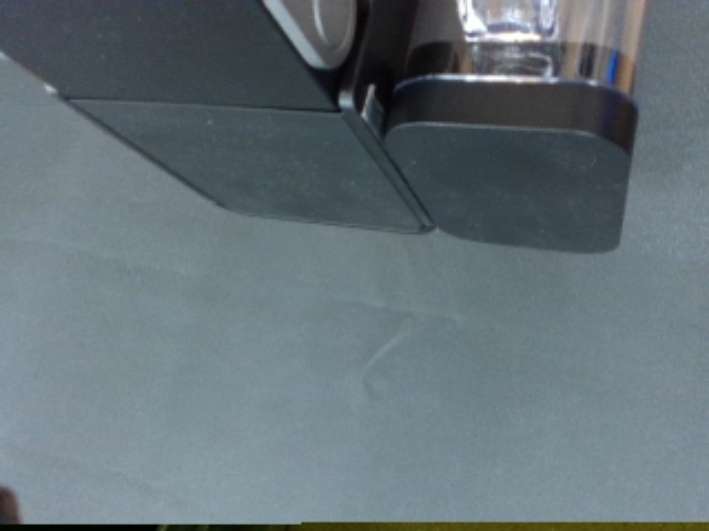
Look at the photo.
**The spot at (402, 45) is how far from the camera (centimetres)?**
I'd say 22.3 cm.

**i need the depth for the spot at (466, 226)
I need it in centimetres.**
It's roughly 29.0 cm from the lens.

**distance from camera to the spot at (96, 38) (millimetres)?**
I'd estimate 195 mm.

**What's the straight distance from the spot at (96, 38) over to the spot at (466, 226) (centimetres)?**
Around 16.0 cm, point to point.

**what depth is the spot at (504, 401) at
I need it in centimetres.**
It's 38.4 cm away.

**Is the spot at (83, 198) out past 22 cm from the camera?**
yes

